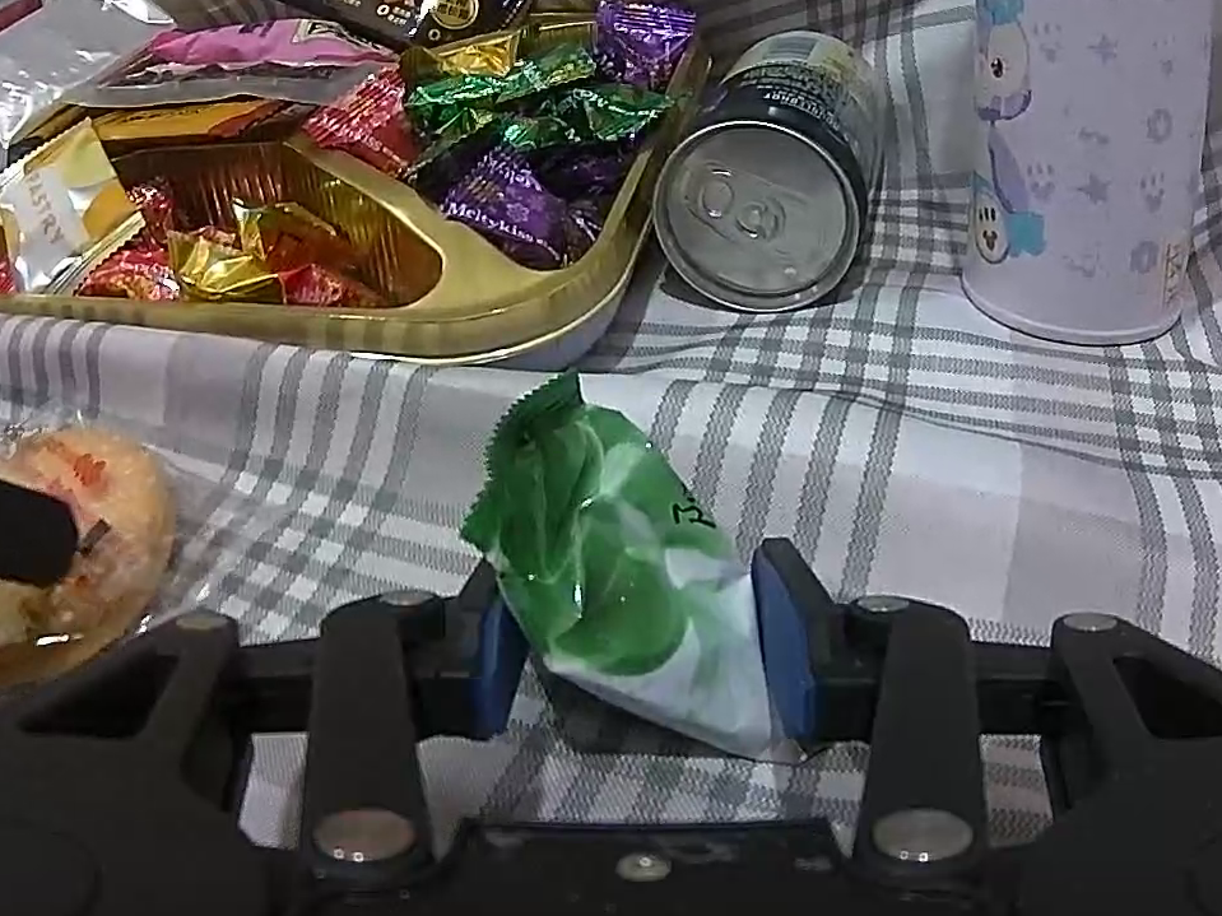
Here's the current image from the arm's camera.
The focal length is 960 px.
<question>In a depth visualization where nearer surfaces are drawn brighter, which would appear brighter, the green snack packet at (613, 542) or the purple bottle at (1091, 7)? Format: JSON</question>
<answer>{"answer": "the green snack packet"}</answer>
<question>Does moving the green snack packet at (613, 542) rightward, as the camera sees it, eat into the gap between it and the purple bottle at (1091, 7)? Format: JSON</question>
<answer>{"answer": "yes"}</answer>
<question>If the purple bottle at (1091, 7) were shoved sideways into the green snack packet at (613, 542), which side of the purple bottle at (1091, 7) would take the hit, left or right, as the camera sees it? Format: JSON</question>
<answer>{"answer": "left"}</answer>
